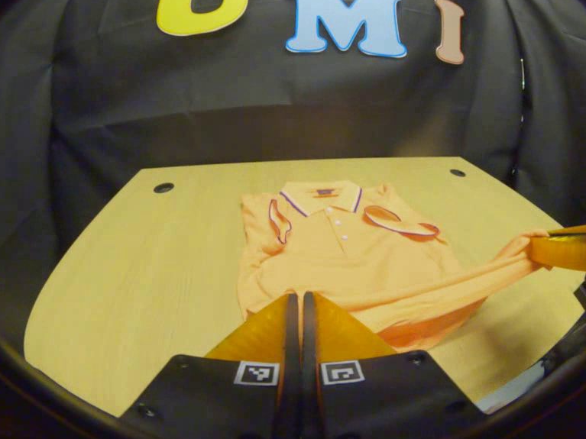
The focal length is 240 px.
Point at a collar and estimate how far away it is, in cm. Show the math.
Position in the image: (310, 196)
Opposite edges: (286, 199), (361, 197)
Apparent span = √((361 − 286)² + (199 − 197)²) = 75 px
Real span ≈ 16.8 cm
Distance = focal length × real span / apparent span = 240 × 16.8 / 75 = 53.8 cm
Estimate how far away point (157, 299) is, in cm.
28.6
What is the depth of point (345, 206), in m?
0.51
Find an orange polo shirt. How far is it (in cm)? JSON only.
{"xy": [341, 243], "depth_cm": 40.5}
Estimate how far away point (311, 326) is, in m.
0.10
